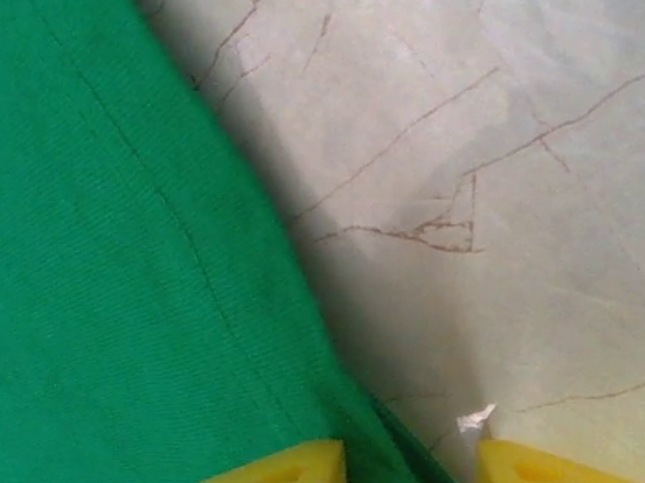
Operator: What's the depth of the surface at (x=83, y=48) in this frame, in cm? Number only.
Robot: 8.7
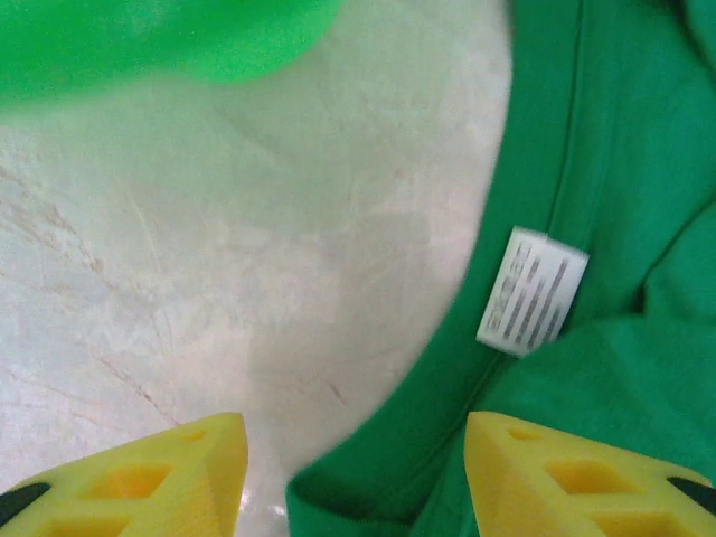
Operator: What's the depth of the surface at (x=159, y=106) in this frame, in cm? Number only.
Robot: 12.2
